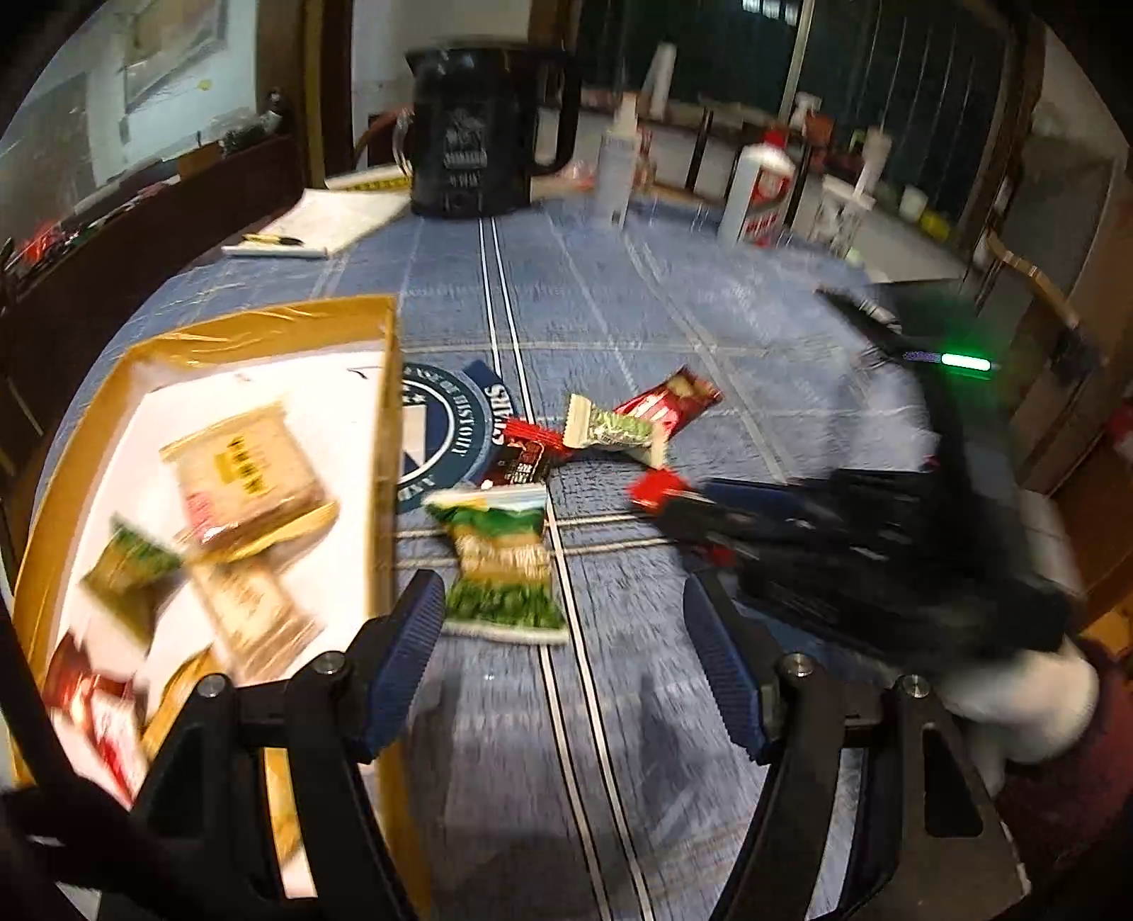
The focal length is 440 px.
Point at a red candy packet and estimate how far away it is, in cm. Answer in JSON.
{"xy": [686, 394], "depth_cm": 26.4}
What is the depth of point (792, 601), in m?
0.113
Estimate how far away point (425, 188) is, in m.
0.424
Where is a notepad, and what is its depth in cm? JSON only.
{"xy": [328, 222], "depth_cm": 42.1}
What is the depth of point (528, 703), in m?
0.150
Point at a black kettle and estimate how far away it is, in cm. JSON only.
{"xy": [474, 161], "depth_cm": 39.5}
